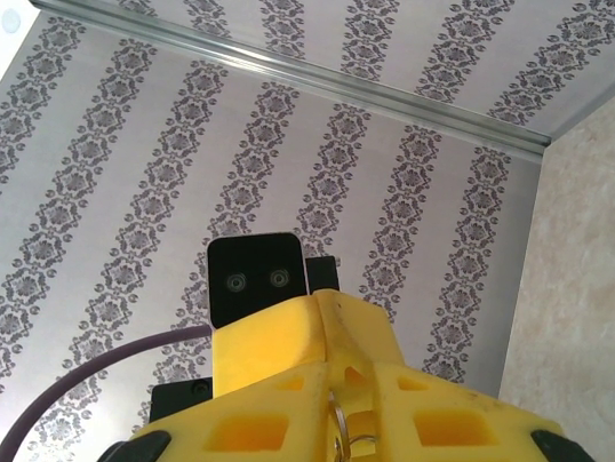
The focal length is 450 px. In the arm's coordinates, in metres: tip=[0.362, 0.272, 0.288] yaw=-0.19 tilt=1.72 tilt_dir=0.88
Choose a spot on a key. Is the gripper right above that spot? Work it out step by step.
Key: at (341, 437)
Spot straight below the gripper: right of the image
Gap right in the image: about -0.015 m
Gap up in the image: about 0.009 m
Image right, in the arm's axes = (cos(yaw), sin(yaw)) = (cos(-0.19), sin(-0.19)) = (0.982, -0.189)
Image up, in the arm's axes = (-sin(yaw), cos(yaw)) = (0.189, 0.982)
Move = gap right * image right + gap up * image up = -0.015 * (0.982, -0.189) + 0.009 * (0.189, 0.982) = (-0.013, 0.012) m
Target = tip + move = (0.362, 0.272) + (-0.013, 0.012) = (0.349, 0.284) m
Distance to move = sqrt((-0.013)^2 + 0.012^2) = 0.018 m
Lined up (within 0.02 m)? 0.018 < 0.02, so yes
